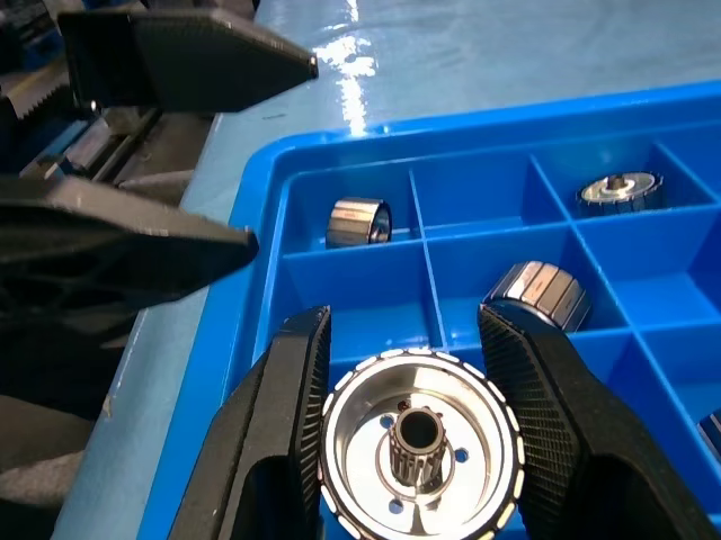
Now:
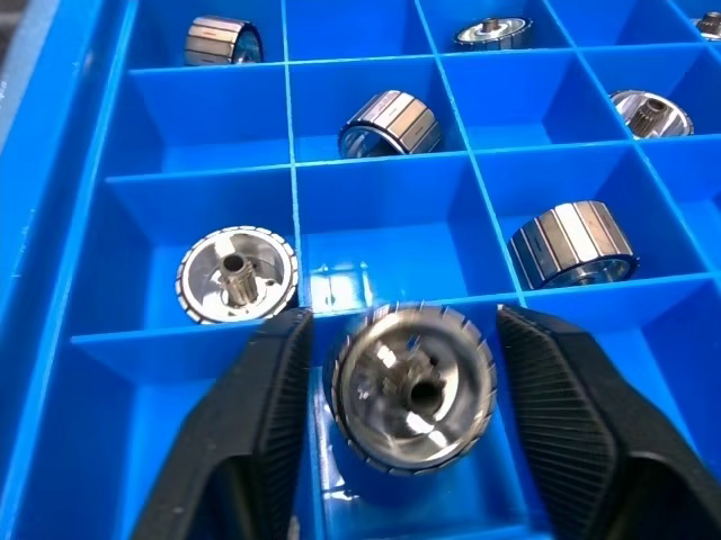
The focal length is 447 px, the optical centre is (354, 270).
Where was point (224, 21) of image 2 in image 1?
[362, 203]
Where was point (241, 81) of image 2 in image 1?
[383, 259]
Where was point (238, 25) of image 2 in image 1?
[374, 205]
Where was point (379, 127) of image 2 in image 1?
[527, 303]
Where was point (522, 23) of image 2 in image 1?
[651, 179]
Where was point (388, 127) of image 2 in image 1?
[537, 303]
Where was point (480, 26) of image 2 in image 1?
[604, 183]
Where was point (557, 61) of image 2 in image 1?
[701, 219]
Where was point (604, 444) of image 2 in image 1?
on the gripper
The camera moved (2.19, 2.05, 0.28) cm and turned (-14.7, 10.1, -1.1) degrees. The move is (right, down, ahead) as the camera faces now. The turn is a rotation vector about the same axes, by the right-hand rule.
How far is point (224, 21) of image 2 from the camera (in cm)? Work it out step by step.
Match in image 1: (362, 203)
Lens distortion: small
With the camera's turn undone = (362, 203) rotated by (14.7, -10.1, 1.1) degrees = (282, 76)
Parallax in x = 282 − 224 = 58 px
Pixels from centre = 282 − 354 = -72 px
Depth = (focal length × move right − pixels from centre × move ahead) / parallax = (447 × 2.19 − (-72) × 0.28) / 58 = (978.93 − (-20.16)) / 58 = 999.09 / 58 = 17.2 cm
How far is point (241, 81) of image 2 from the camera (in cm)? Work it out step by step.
Match in image 1: (383, 259)
Lens distortion: small
With the camera's turn undone = (383, 259) rotated by (14.7, -10.1, 1.1) degrees = (304, 140)
Parallax in x = 304 − 241 = 63 px
Pixels from centre = 304 − 354 = -50 px
Depth = (focal length × move right − pixels from centre × move ahead) / parallax = (447 × 2.19 − (-50) × 0.28) / 63 = (978.93 − (-14)) / 63 = 992.93 / 63 = 15.8 cm
